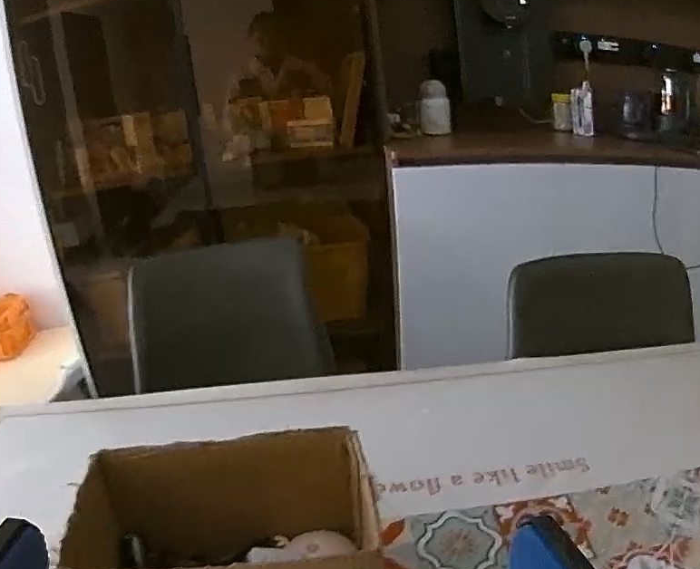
| pixel (280,72) distance from lens (metres) | 1.2 |
| pixel (652,400)/pixel (107,512) farther from lens | pixel (652,400) |
| direct distance pixel (107,512)–pixel (218,16) (metres) | 1.1 |
| Distance (pixel (621,218), pixel (280,72)) (metres) | 0.9 |
| pixel (621,218) depth estimate (metres) | 1.2 |
| lens-to-pixel (218,16) distance (metres) | 1.1 |
